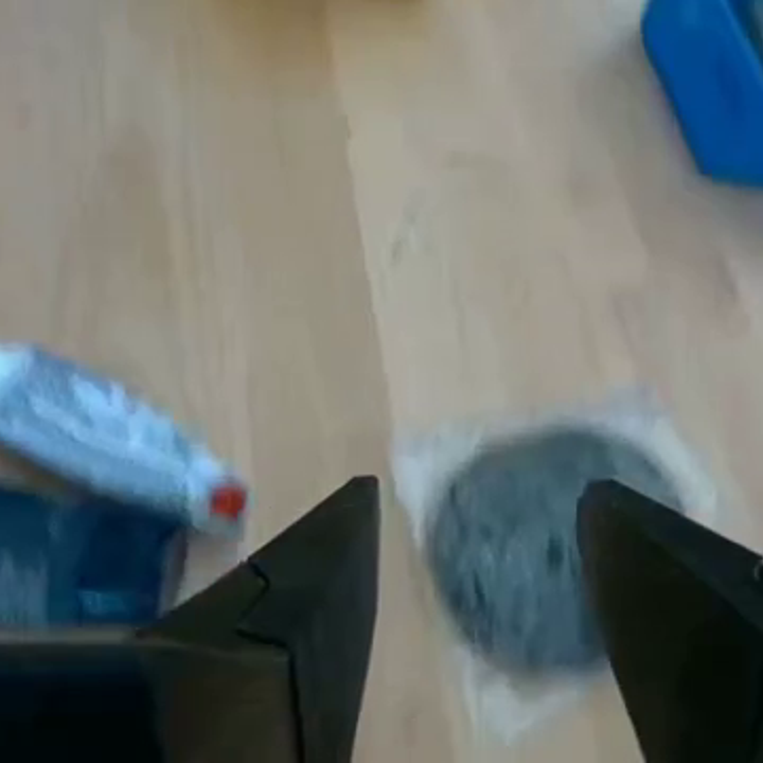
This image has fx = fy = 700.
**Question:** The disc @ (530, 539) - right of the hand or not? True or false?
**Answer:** True

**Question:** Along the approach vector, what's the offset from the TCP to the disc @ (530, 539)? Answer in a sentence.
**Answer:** Moving straight along its axis, the tool tip reaches the level of the disc @ (530, 539) after 9.9 centimeters.

